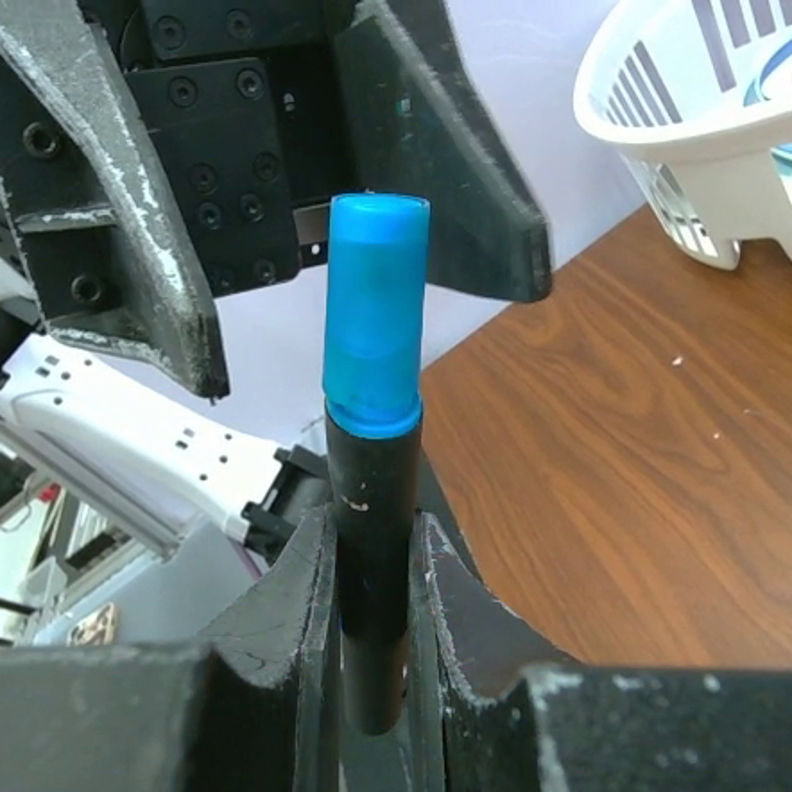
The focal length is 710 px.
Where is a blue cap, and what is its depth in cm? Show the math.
Position in the image: (378, 232)
Opposite edges: (369, 438), (381, 194)
Apparent span = √((381 − 369)² + (438 − 194)²) = 244 px
Actual span ≈ 3.7 cm
Distance = focal length × actual span / apparent span = 710 × 3.7 / 244 = 10.8 cm
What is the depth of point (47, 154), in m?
0.137
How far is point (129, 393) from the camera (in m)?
0.481
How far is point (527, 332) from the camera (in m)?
0.696
